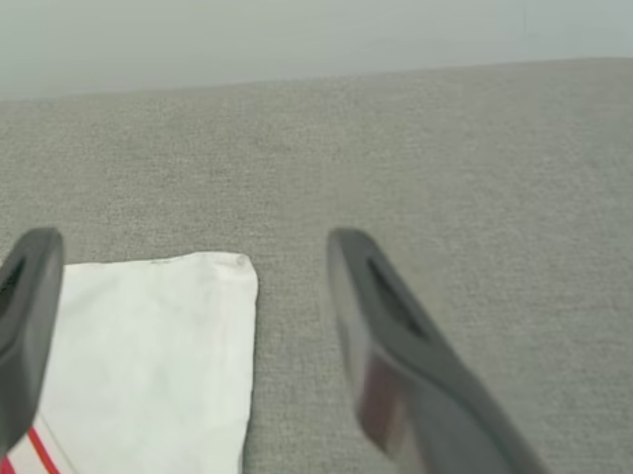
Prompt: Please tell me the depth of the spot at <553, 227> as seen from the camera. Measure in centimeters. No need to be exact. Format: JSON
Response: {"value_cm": 36}

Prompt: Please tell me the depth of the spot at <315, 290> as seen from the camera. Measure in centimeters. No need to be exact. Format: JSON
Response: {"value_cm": 32}

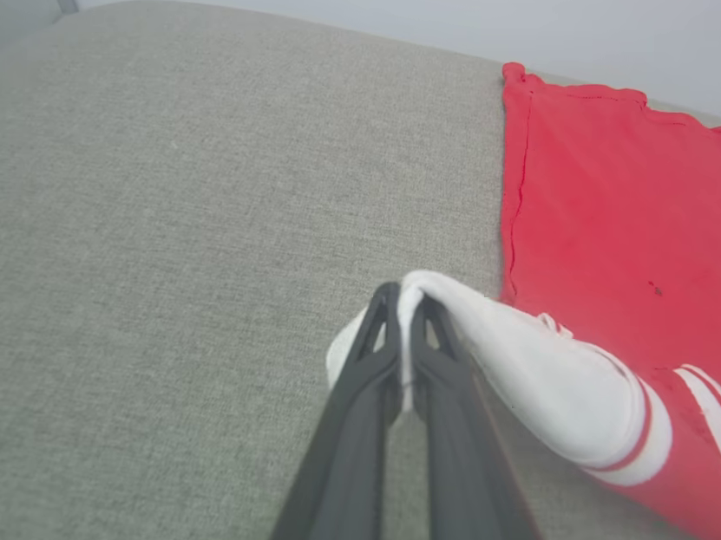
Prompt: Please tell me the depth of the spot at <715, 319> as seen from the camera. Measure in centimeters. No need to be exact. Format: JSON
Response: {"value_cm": 20}

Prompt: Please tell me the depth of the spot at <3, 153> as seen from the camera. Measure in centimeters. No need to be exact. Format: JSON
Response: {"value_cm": 26}

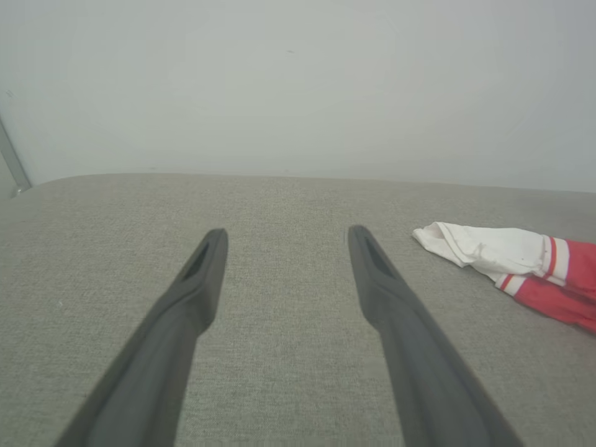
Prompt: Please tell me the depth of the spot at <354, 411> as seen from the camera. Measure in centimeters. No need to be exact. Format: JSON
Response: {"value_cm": 19}

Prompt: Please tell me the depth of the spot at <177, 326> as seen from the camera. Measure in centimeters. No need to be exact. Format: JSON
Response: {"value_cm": 7}

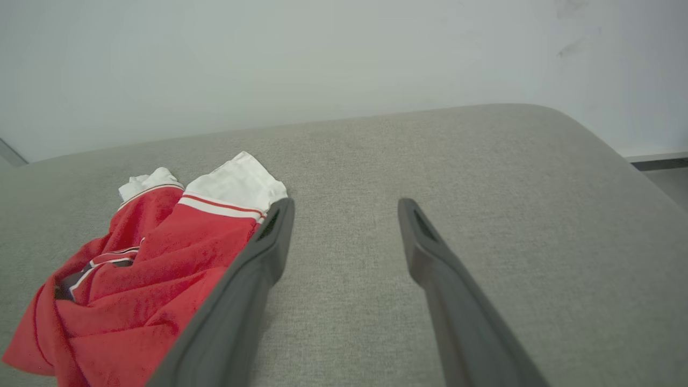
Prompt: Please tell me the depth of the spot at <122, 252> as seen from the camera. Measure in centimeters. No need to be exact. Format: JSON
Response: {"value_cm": 21}

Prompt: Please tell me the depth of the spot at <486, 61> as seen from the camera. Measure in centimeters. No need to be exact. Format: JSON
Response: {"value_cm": 52}

